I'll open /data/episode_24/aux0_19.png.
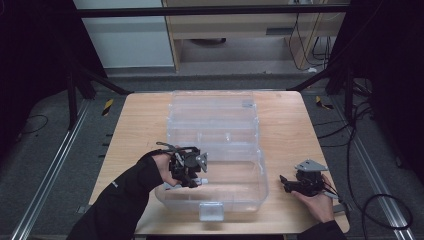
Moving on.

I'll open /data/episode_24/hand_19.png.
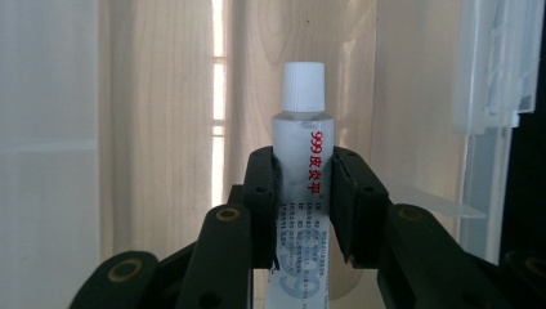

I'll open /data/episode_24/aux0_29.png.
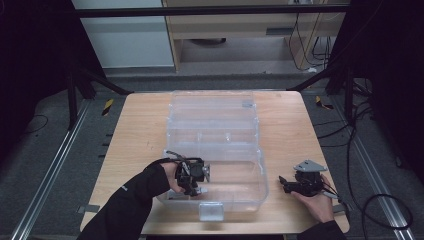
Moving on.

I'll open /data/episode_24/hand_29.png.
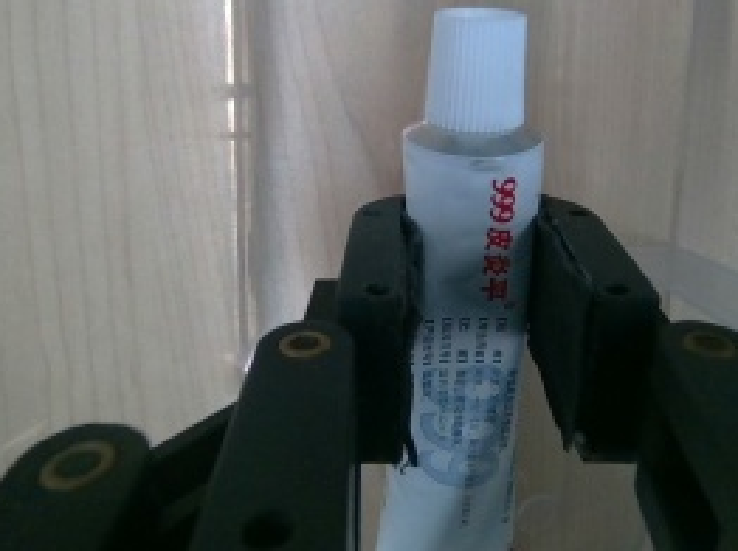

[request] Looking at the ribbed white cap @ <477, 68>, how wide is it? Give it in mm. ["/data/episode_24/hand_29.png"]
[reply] I'd say 14mm.
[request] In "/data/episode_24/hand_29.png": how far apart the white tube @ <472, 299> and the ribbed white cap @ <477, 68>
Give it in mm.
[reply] That's roughly 34mm.
